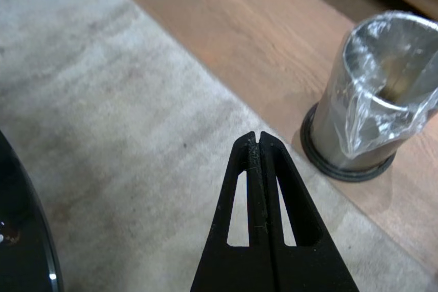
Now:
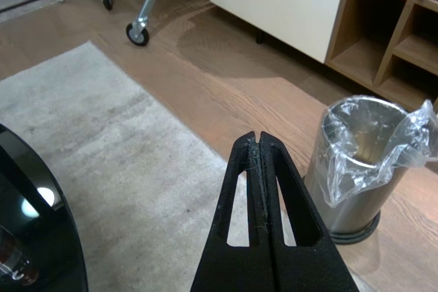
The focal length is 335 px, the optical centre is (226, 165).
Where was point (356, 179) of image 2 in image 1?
[381, 125]
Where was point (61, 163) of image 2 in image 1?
[41, 92]
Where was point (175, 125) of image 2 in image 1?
[167, 44]
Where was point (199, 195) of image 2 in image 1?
[196, 128]
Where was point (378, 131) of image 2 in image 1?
[409, 57]
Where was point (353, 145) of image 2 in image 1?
[379, 79]
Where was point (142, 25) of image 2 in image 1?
out of view
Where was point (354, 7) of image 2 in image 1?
out of view
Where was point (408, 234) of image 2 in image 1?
[424, 171]
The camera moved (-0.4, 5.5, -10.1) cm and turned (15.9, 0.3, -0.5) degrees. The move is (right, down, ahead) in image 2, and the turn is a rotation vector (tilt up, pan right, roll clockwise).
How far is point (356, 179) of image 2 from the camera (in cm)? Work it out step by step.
Match in image 1: (381, 125)
Lens distortion: small
Without the rotation = (381, 125) rotated by (-15.9, -0.3, 0.5) degrees = (380, 220)
Disparity in y = 220 - 179 = 41 px
Pixels from centre = 220 - 165 = 55 px
Depth = (focal length * move down - pixels from centre * move ahead) / disparity = (335 * 5.5 - 55 * (-10.1)) / 41 = (1842.5 - (-555.5)) / 41 = 2398 / 41 = 58.5 cm
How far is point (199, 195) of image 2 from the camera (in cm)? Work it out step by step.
Match in image 1: (196, 128)
Lens distortion: small
Without the rotation = (196, 128) rotated by (-15.9, -0.3, 0.5) degrees = (194, 221)
Disparity in y = 221 - 195 = 26 px
Pixels from centre = 221 - 165 = 56 px
Depth = (focal length * move down - pixels from centre * move ahead) / disparity = (335 * 5.5 - 56 * (-10.1)) / 26 = (1842.5 - (-565.6)) / 26 = 2408.1 / 26 = 92.6 cm
